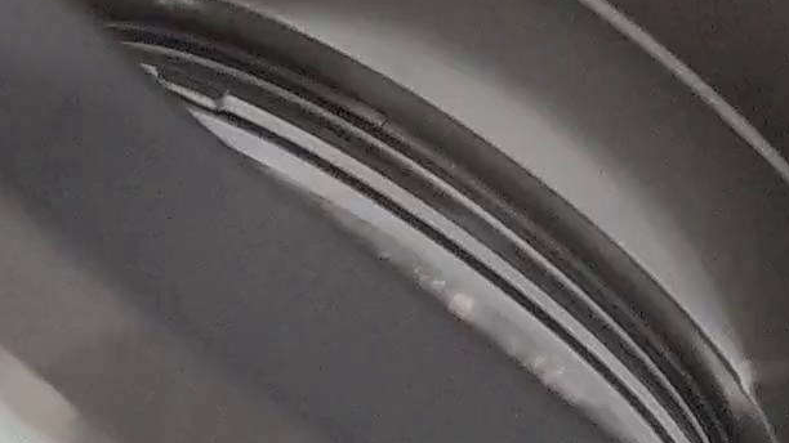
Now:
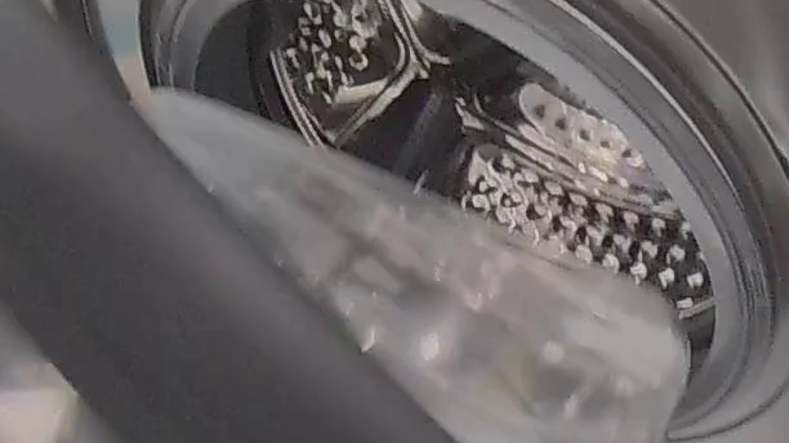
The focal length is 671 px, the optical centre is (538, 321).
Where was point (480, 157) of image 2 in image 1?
hidden
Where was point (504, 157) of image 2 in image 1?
hidden
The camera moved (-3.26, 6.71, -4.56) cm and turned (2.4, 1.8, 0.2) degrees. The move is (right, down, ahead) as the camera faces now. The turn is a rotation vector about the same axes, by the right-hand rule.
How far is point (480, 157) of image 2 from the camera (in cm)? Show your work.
In image 1: hidden, so can't triangulate
Depth ≈ 64.5 cm
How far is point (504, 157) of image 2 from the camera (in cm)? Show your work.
In image 1: hidden, so can't triangulate
Depth ≈ 64.1 cm
